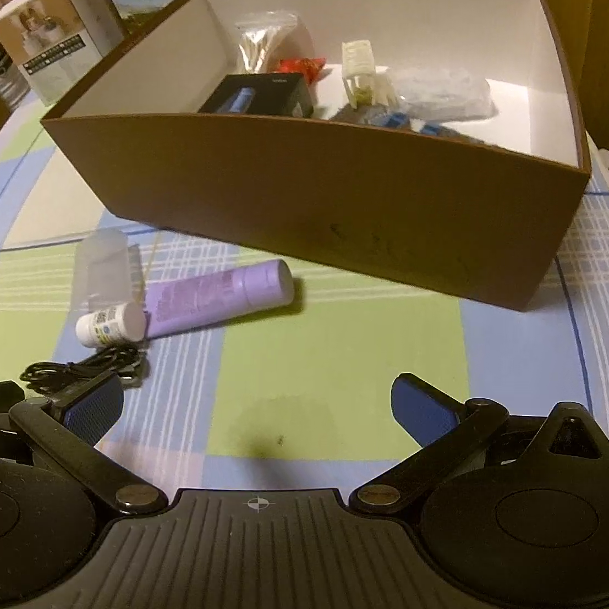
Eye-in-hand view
After spinning the image half a turn, is the purple tube on the right-hand side?
=> yes
Which side edge of the frame is the purple tube farthest from: right or left?
=> right
To find the large brown box at (458, 218) in a copy of this photo rotated 180 degrees, should you look on the right or left?
=> left
